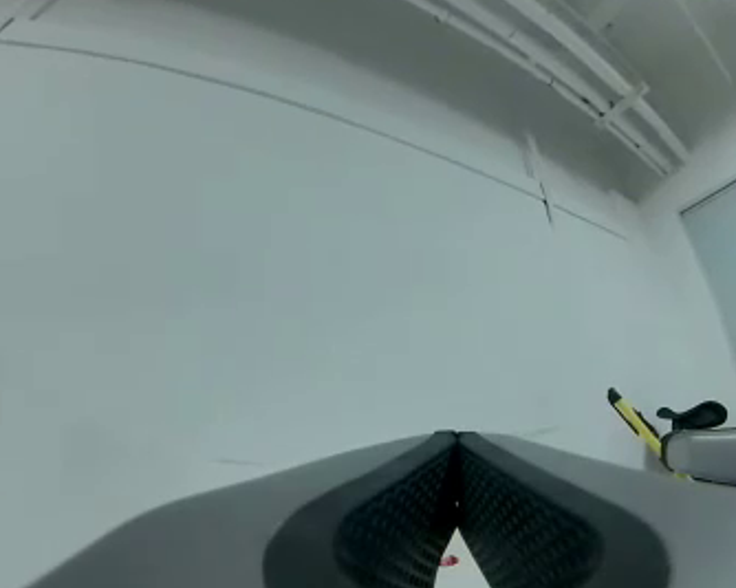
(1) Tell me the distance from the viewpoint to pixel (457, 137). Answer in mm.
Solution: 1364 millimeters
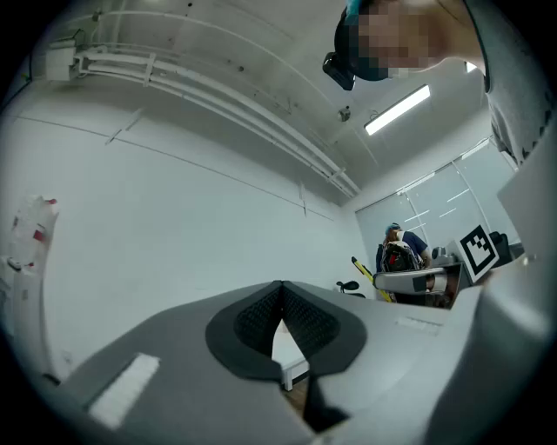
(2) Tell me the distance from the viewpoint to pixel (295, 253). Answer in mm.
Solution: 1415 millimeters
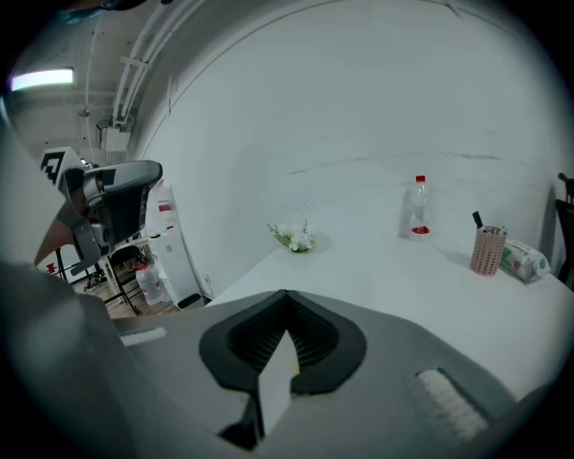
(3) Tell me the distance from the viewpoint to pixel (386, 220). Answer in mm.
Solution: 444 millimeters
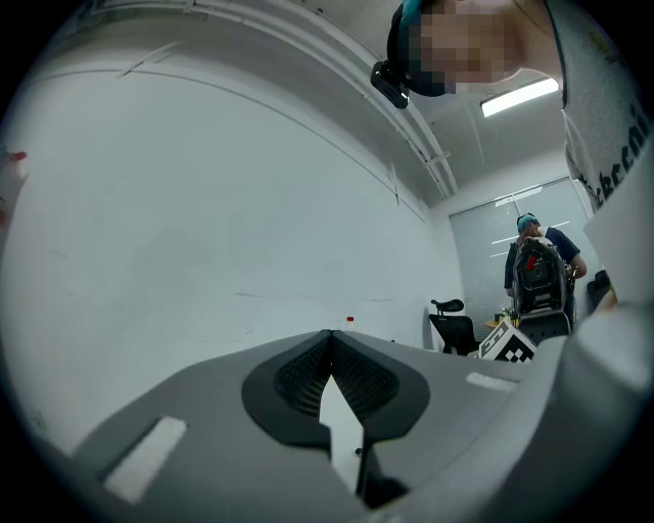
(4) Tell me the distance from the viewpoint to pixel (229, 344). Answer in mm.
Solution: 416 millimeters
